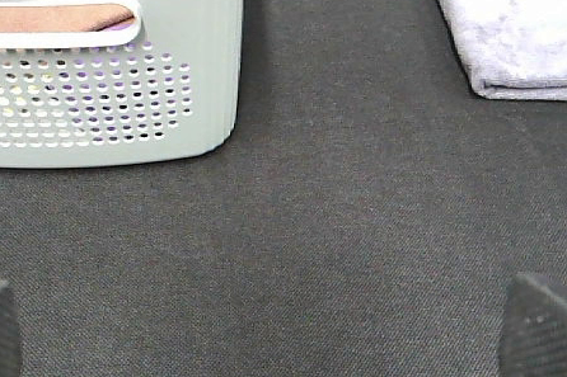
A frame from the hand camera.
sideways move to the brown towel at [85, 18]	10 cm to the left
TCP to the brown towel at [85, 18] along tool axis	27 cm
